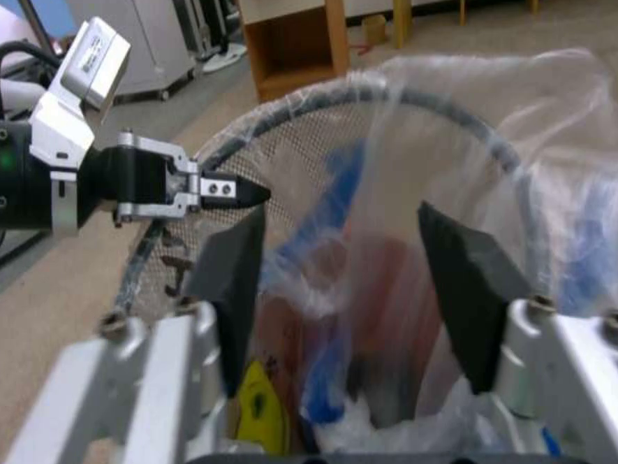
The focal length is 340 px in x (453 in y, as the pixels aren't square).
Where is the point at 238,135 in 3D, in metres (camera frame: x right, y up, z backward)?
(-0.056, 0.058, -0.274)

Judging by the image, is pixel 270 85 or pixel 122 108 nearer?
pixel 270 85

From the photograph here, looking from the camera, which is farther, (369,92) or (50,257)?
(50,257)

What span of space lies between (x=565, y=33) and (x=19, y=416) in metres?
1.99

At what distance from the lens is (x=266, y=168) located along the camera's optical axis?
0.934 feet

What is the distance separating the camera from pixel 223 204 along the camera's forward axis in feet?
0.87

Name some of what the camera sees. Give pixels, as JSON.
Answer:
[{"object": "bin", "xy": [373, 344]}]

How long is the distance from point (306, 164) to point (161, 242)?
0.397ft

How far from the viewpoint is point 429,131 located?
0.22 m

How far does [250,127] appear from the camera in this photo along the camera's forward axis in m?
0.28

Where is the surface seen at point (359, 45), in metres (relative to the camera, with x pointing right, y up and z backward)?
(0.286, 0.793, -1.915)

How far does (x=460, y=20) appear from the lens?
1.75m

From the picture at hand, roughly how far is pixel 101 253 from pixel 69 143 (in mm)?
1013

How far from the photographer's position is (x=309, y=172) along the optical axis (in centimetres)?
28.9

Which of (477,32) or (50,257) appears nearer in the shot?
(50,257)

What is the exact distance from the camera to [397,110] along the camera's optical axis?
0.24 metres

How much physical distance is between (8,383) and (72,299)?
203mm

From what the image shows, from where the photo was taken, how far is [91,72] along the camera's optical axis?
0.739ft
